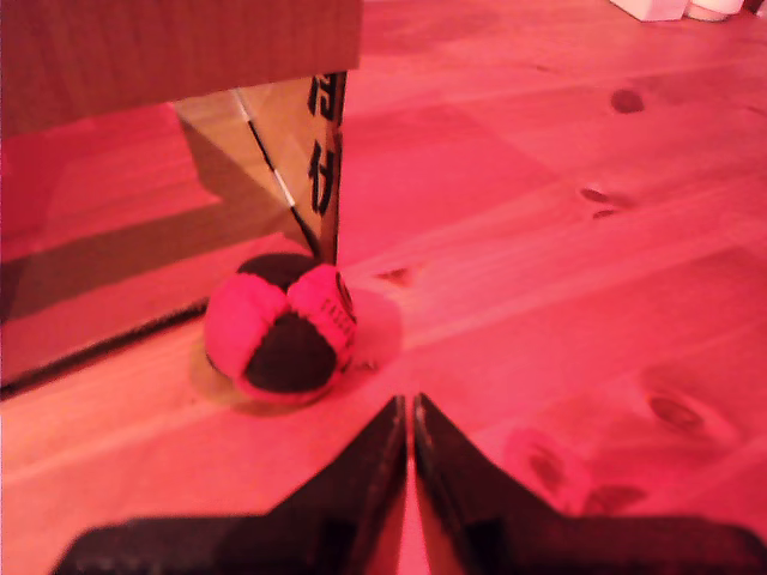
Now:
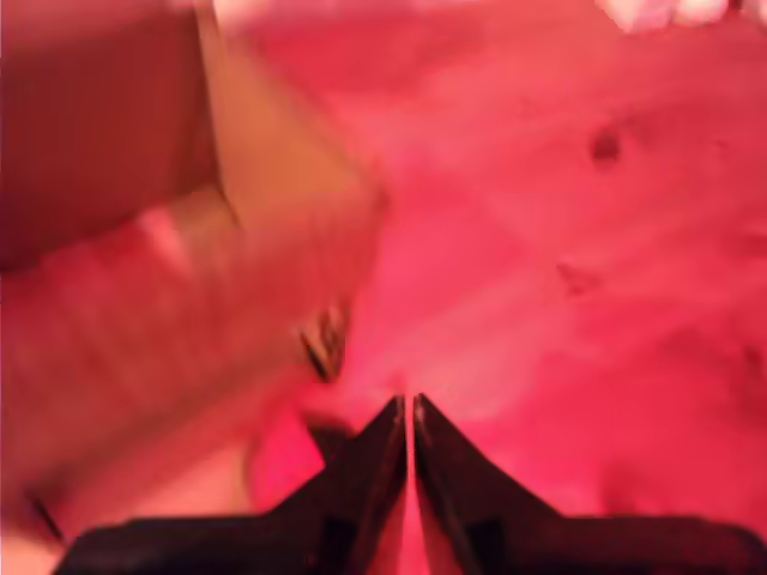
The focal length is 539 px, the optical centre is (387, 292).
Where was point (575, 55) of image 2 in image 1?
[591, 37]
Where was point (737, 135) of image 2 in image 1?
[766, 100]
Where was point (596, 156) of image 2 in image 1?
[617, 108]
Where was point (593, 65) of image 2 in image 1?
[610, 44]
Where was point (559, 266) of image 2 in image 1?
[581, 191]
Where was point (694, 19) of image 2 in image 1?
[710, 15]
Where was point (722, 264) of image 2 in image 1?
[764, 198]
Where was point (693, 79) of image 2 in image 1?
[714, 58]
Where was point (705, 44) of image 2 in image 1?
[723, 35]
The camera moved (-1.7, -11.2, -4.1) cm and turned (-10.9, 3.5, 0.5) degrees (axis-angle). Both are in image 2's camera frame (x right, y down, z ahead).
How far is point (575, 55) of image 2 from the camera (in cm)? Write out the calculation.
In image 1: (591, 37)
Lens distortion: small
Corrected for the turn = (591, 37) rotated by (10.9, -3.5, -0.5) degrees = (573, -97)
Disparity in y = -97 - 55 = -152 px
Pixels from centre = -97 - 292 = -389 px
Depth = (focal length * move down - pixels from centre * move ahead) / disparity = (539 * (-11.2) - (-389) * (-4.1)) / (-152) = (-6036.8 - 1594.9) / (-152) = -7631.7 / (-152) = 50.2 cm
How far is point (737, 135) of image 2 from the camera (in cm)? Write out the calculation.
In image 1: (766, 100)
Lens distortion: small
Corrected for the turn = (766, 100) rotated by (10.9, -3.5, -0.5) degrees = (748, -18)
Disparity in y = -18 - 135 = -153 px
Pixels from centre = -18 - 292 = -310 px
Depth = (focal length * move down - pixels from centre * move ahead) / disparity = (539 * (-11.2) - (-310) * (-4.1)) / (-153) = (-6036.8 - 1271) / (-153) = -7307.8 / (-153) = 47.8 cm
